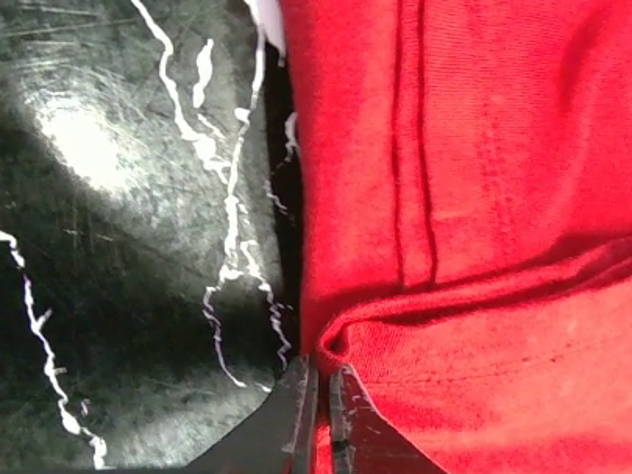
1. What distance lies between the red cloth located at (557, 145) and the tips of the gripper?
87 mm.
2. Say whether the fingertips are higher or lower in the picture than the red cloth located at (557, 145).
Lower.
